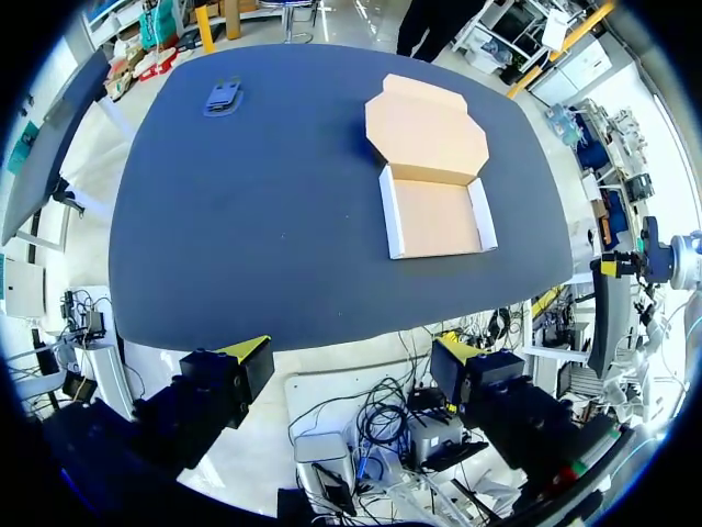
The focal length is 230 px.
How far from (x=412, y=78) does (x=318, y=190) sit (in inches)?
16.69

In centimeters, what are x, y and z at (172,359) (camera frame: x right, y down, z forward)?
(-92.4, 52.4, 83.3)

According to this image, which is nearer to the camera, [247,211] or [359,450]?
[247,211]

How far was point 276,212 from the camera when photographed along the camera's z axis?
32.5 centimetres

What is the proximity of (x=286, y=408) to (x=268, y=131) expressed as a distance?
111.3 centimetres

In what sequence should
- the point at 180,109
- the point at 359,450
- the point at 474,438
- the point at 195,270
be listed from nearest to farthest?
the point at 195,270
the point at 180,109
the point at 359,450
the point at 474,438

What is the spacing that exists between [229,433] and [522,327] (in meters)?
2.011

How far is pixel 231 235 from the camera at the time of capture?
30.5 centimetres

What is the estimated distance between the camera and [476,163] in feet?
1.214

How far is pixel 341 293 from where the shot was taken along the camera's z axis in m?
0.327

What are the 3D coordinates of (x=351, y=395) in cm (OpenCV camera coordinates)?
(-0.6, 62.6, 91.6)

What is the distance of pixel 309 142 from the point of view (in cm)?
35.5

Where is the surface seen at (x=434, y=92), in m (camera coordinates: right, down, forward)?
(0.154, -0.309, 0.334)

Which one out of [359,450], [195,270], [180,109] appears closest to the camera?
[195,270]

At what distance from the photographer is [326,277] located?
32.6 cm

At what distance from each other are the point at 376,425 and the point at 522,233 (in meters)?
1.001

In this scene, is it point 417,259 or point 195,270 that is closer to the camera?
point 195,270

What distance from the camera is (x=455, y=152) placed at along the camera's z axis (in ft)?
1.170

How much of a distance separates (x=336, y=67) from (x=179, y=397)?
1.973 feet

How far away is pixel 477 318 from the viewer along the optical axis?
48.37 inches

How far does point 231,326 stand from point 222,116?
1.228ft

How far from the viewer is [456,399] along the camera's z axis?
0.071m

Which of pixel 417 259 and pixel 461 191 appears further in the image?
pixel 461 191
